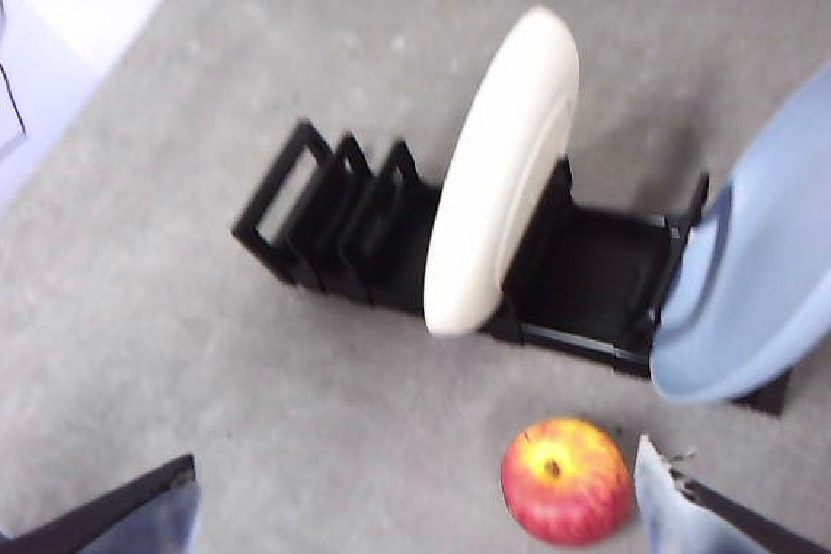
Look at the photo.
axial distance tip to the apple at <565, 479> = 19.2 cm
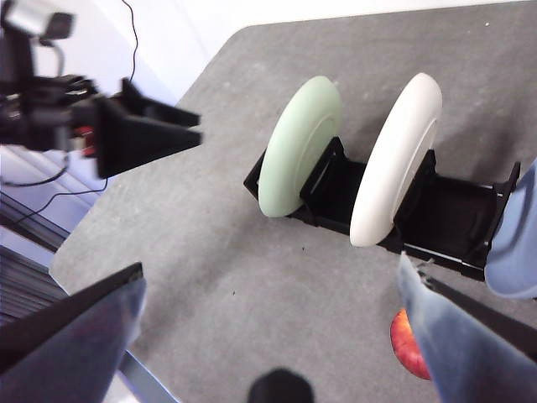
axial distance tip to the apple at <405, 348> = 16.6 cm
